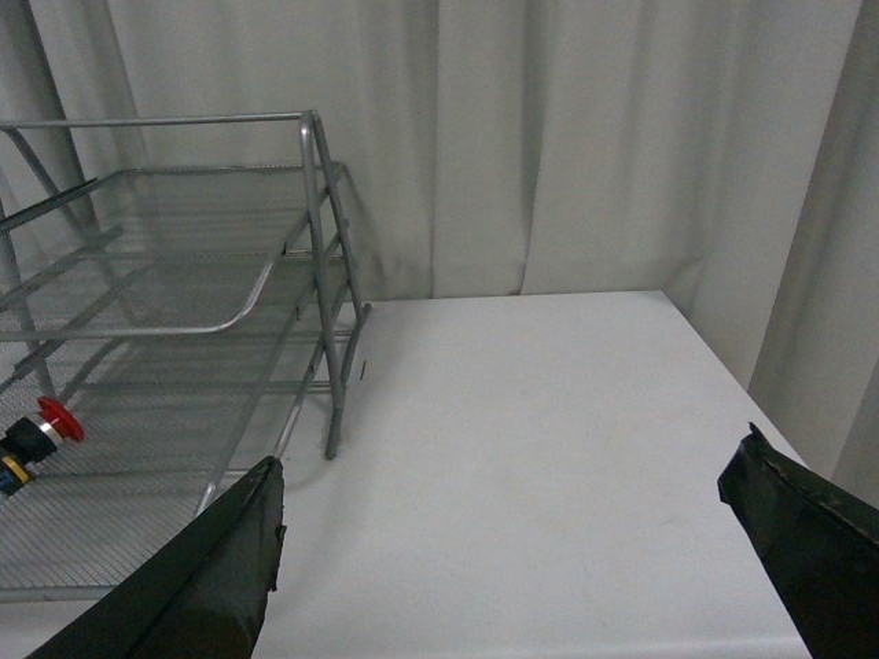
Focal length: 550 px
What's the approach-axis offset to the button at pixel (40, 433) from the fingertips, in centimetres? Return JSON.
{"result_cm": 19.2}

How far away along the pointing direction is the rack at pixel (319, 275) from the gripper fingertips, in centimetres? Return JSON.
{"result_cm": 37.0}

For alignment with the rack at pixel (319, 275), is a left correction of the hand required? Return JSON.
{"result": true}

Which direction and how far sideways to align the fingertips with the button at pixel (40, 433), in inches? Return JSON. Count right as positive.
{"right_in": -10.4}

